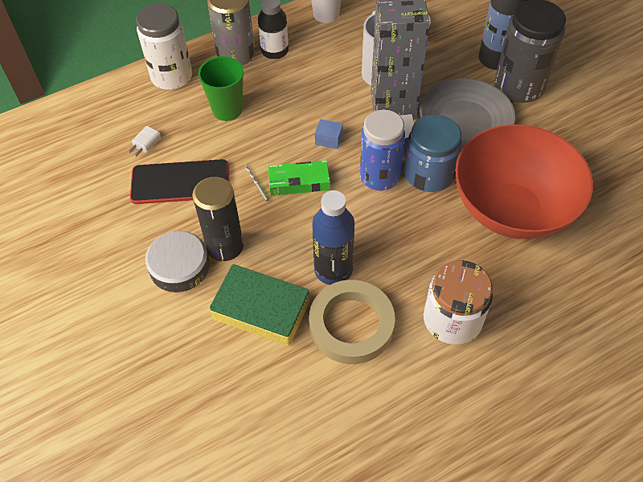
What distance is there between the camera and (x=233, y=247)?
1.029 meters

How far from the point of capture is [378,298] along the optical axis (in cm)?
99.1

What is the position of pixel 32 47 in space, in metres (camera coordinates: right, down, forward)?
(-0.918, -0.614, 2.357)

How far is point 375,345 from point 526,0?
590mm

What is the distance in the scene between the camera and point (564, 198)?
1076 millimetres

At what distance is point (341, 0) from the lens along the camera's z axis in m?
1.354

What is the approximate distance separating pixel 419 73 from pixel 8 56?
1.436m

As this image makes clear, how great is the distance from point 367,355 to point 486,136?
37.8 cm

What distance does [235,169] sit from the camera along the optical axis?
114.4 centimetres

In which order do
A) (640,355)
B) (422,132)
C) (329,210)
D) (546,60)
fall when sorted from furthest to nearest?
1. (546,60)
2. (422,132)
3. (640,355)
4. (329,210)

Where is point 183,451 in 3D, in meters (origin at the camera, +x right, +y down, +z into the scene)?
(-0.168, 0.258, 0.906)

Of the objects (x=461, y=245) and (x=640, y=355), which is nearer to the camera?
(x=640, y=355)

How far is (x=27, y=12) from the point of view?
96.41 inches

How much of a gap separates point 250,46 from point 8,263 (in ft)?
1.703

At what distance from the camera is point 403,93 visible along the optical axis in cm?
114.3

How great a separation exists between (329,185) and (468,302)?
30.7 cm

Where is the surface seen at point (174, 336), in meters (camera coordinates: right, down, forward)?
(-0.197, 0.128, 0.991)

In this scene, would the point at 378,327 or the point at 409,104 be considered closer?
the point at 378,327

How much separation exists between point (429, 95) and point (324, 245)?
0.385 metres

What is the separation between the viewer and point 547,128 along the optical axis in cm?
118.0

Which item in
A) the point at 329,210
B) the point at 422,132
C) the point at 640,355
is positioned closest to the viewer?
the point at 329,210

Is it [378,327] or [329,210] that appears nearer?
[329,210]

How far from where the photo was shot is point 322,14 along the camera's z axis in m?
1.305
